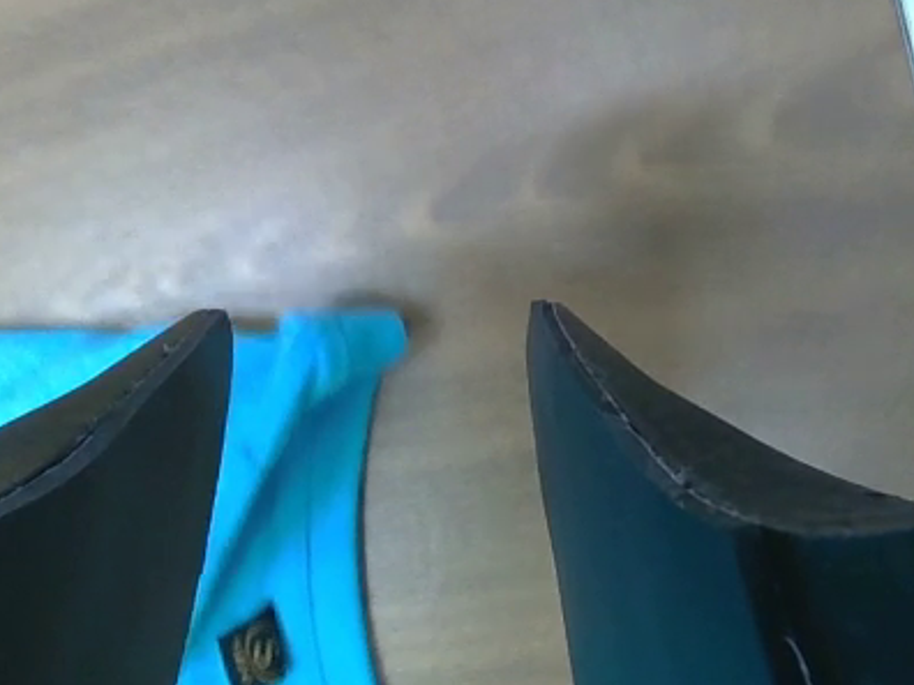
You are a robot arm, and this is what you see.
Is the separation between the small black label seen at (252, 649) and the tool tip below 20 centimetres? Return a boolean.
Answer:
True
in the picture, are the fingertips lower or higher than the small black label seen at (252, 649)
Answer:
Higher
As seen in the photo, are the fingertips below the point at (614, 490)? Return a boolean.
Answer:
False
